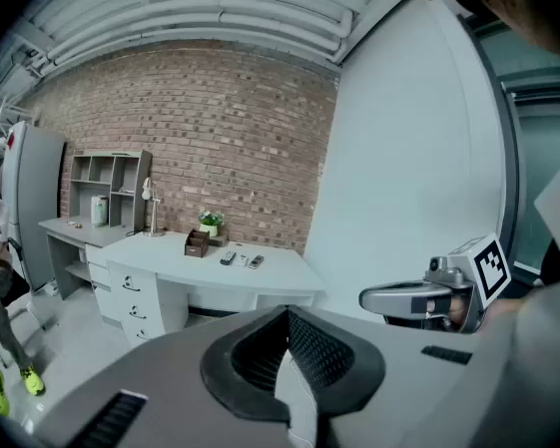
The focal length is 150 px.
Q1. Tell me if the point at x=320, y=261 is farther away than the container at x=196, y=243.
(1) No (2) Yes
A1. (2) Yes

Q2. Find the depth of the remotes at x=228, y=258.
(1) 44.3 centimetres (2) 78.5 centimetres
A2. (2) 78.5 centimetres

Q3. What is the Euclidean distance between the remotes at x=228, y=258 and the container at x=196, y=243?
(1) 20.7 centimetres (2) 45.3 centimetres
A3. (1) 20.7 centimetres

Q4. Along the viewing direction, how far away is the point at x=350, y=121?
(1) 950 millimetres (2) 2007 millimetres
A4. (1) 950 millimetres

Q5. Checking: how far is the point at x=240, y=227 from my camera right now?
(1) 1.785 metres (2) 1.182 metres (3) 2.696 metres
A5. (2) 1.182 metres

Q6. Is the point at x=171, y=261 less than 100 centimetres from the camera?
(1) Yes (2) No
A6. (1) Yes

